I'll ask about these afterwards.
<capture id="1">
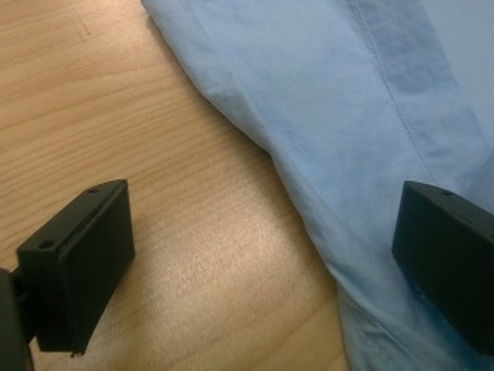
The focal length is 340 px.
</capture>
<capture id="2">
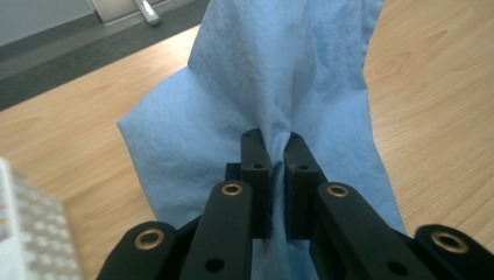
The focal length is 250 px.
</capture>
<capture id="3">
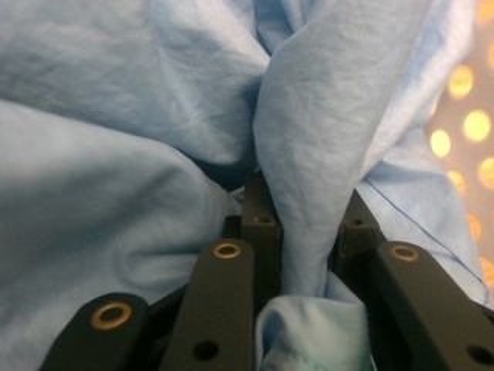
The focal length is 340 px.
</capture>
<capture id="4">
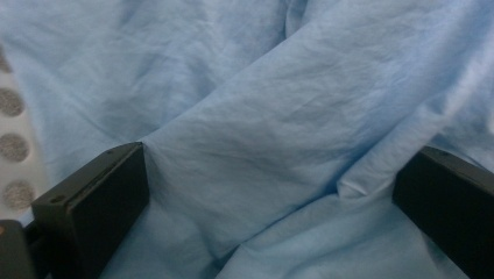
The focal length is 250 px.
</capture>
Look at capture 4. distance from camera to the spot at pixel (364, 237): 9.0 centimeters
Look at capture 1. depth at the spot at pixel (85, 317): 6.5 centimeters
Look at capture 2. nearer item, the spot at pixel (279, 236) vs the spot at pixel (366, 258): The spot at pixel (366, 258)
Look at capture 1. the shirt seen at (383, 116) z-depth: 11.7 centimeters
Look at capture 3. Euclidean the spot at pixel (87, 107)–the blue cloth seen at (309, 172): 7.0 centimeters
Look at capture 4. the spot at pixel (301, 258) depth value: 9.0 centimeters
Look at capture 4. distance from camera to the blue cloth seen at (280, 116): 8.5 centimeters
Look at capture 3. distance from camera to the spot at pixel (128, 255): 11.9 centimeters
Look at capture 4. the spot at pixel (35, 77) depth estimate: 10.7 centimeters
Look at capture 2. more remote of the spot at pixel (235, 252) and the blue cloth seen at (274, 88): The blue cloth seen at (274, 88)
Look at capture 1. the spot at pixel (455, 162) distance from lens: 10.9 centimeters
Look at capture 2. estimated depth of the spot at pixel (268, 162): 8.3 centimeters
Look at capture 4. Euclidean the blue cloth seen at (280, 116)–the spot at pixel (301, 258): 5.1 centimeters
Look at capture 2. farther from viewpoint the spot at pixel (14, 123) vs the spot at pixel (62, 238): The spot at pixel (14, 123)
